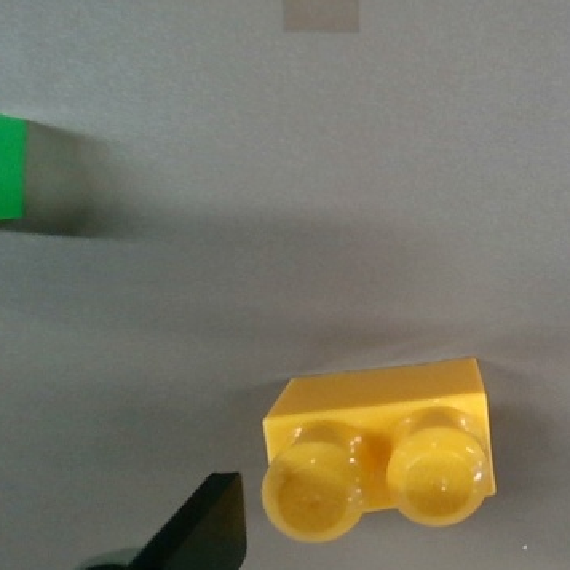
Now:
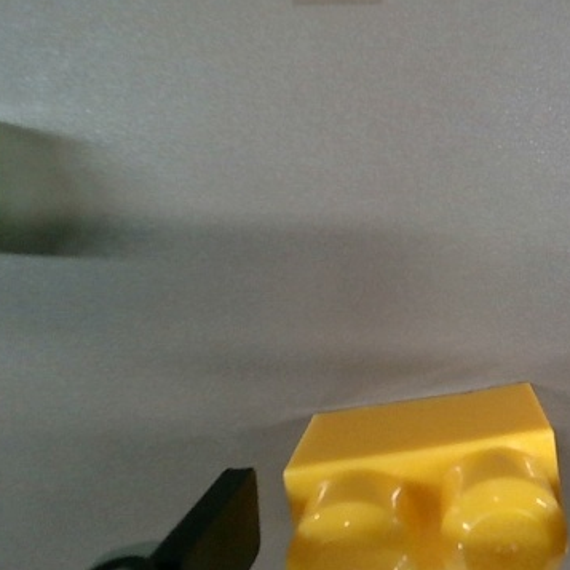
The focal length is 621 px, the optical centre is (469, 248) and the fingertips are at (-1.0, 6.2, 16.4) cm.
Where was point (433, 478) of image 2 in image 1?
[385, 428]
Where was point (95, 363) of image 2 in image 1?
[105, 328]
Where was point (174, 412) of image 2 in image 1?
[172, 372]
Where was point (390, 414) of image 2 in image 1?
[355, 379]
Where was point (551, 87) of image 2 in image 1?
[502, 108]
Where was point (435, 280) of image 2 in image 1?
[397, 268]
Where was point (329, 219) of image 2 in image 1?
[309, 213]
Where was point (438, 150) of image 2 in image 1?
[403, 158]
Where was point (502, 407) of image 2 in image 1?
[448, 376]
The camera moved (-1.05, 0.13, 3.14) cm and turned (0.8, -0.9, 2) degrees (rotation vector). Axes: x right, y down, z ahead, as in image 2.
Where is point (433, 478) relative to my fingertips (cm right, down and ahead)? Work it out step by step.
Same point in image 1: (385, 428)
Lens distortion: small
Without the rotation = (385, 428) rotated by (-0.8, 0.9, -2) degrees = (401, 440)
Parallax in y = 440 − 478 = -38 px
Pixels from centre = 440 − 248 = 192 px
Depth = (focal length × move down − pixels from centre × move ahead) ÷ parallax = (621 × 0.13 − 192 × 3.14) ÷ (-38) = (80.73 − 602.88) ÷ (-38) = -522.15 ÷ (-38) = 13.7 cm
Right of the camera = (x − centre x) × depth ÷ focal length = (433 − 469) × 13.7 ÷ 621 = -0.8 cm
Down from the camera = (y − centre y) × depth ÷ focal length = (478 − 248) × 13.7 ÷ 621 = 5.1 cm
From the fingertips = (right, down, depth) − fingertips = (-0.8, 5.1, 13.7) − (-1.0, 6.2, 16.4) = (0.2, -1.1, -2.7) cm
Is that point where the fingertips would close? maybe
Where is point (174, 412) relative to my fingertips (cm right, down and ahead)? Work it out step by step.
Same point in image 1: (172, 372)
Lens distortion: small
Without the rotation = (172, 372) rotated by (-0.8, 0.9, -2) degrees = (188, 390)
Parallax in y = 390 − 412 = -22 px
Pixels from centre = 390 − 248 = 142 px
Depth = (focal length × move down − pixels from centre × move ahead) ÷ parallax = (621 × 0.13 − 142 × 3.14) ÷ (-22) = (80.73 − 445.88) ÷ (-22) = -365.15 ÷ (-22) = 16.6 cm
Right of the camera = (x − centre x) × depth ÷ focal length = (174 − 469) × 16.6 ÷ 621 = -7.9 cm
Down from the camera = (y − centre y) × depth ÷ focal length = (412 − 248) × 16.6 ÷ 621 = 4.4 cm
From the fingertips = (right, down, depth) − fingertips = (-7.9, 4.4, 16.6) − (-1.0, 6.2, 16.4) = (-6.9, -1.8, 0.2) cm
Is that point where the fingertips would close? no
